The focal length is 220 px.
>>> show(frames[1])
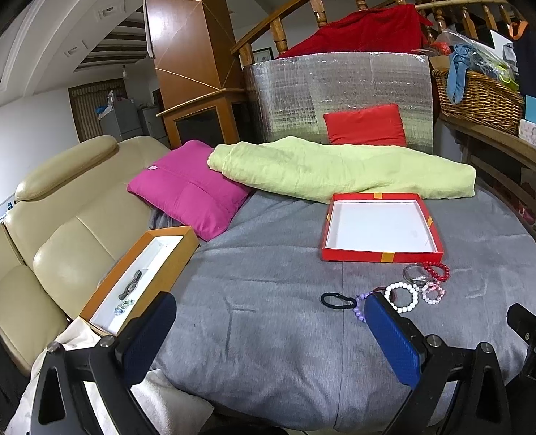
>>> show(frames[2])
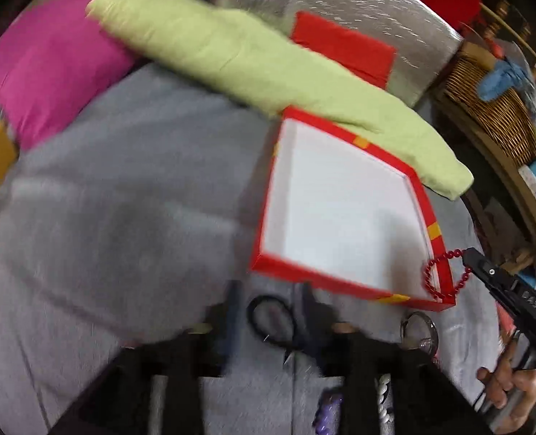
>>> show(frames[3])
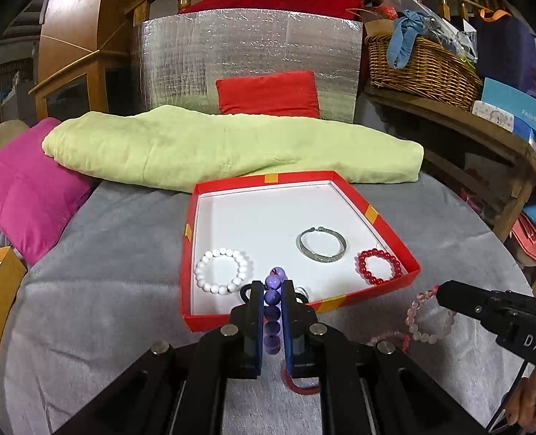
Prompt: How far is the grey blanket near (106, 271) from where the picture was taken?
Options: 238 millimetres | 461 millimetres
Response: 238 millimetres

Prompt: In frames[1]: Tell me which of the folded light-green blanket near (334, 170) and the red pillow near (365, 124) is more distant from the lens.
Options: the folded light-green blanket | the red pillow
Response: the red pillow

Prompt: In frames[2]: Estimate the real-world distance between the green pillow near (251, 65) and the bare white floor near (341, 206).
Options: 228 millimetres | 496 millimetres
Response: 228 millimetres

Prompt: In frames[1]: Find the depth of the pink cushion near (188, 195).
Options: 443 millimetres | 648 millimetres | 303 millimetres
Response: 648 millimetres

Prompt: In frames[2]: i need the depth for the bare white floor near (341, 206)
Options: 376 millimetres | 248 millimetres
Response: 248 millimetres

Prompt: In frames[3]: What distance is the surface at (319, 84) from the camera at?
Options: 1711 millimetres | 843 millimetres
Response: 843 millimetres

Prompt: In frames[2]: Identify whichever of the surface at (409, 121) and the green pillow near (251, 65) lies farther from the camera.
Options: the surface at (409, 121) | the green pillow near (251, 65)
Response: the surface at (409, 121)

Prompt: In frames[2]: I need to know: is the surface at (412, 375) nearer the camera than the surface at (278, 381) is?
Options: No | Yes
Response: Yes

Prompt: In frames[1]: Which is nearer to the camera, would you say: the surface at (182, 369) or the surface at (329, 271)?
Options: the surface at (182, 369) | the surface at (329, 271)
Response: the surface at (182, 369)

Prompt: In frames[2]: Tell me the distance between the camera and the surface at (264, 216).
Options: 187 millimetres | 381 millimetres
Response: 187 millimetres

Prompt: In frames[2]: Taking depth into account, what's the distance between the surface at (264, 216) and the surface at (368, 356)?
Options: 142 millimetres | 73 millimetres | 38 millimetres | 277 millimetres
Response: 142 millimetres

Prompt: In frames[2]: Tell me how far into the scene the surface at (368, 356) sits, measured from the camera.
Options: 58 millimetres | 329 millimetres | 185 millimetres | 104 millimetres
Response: 58 millimetres

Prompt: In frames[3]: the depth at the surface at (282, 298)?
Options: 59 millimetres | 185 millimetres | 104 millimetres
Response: 104 millimetres

